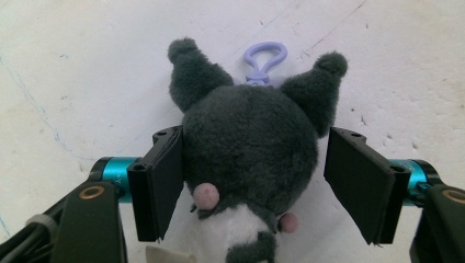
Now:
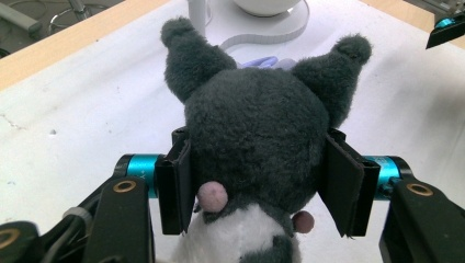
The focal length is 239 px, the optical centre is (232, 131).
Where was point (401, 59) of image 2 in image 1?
out of view
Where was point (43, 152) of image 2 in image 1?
[96, 21]
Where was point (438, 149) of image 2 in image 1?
out of view
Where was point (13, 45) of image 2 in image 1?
out of view
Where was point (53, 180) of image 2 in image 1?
[109, 55]
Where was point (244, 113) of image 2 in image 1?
moved
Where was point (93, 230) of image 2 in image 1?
on the gripper
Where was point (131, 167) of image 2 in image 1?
on the gripper
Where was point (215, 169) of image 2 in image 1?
on the gripper
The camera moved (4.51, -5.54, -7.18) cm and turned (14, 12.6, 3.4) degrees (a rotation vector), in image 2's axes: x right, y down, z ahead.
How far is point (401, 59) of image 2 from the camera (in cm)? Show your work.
Same point in image 1: out of view, so can't triangulate
Depth: about 36.7 cm
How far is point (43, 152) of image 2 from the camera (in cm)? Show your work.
Same point in image 1: (96, 21)
Lens distortion: small
Corrected for the turn = (96, 21) rotated by (-14, -12.6, -3.4) degrees = (25, 84)
Disparity in y = 84 - 152 = -68 px
Pixels from centre = 84 - 131 = -47 px
Depth = (focal length * move down - pixels from centre * move ahead) / disparity = (239 * (-5.54) - (-47) * (-7.18)) / (-68) = (-1324.06 - 337.46) / (-68) = -1661.52 / (-68) = 24.4 cm
